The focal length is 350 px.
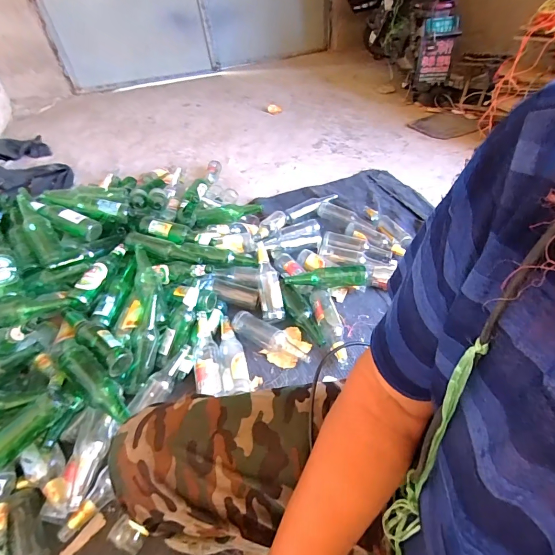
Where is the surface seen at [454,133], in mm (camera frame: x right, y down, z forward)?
(1149, -936, 2117)

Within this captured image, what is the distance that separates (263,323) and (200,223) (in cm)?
46.6

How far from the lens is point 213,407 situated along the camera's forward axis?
431mm

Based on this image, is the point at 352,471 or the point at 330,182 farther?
the point at 330,182

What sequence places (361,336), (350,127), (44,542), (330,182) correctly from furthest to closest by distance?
1. (350,127)
2. (330,182)
3. (361,336)
4. (44,542)

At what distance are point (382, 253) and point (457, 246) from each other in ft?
3.73

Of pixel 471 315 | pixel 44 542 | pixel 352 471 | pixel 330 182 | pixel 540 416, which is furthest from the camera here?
pixel 330 182

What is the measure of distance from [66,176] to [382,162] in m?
1.76

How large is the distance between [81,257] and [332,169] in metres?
1.29

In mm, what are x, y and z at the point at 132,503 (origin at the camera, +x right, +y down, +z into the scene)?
(-145, 227, 398)

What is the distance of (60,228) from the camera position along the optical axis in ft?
3.81

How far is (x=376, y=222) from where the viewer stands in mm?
1426

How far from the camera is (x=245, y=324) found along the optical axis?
111.5 centimetres

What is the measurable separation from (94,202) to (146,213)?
0.18m

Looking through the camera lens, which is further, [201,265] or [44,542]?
[201,265]

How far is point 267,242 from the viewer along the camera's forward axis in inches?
53.46

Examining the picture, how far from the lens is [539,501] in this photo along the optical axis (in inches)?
7.57

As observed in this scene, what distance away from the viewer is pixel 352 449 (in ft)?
1.17

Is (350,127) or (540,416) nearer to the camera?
(540,416)

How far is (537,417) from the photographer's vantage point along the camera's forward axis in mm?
171

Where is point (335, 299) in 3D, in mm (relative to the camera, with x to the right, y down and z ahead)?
(202, 71, 1212)

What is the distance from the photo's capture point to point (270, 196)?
5.645 feet

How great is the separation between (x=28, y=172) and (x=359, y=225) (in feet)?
5.91
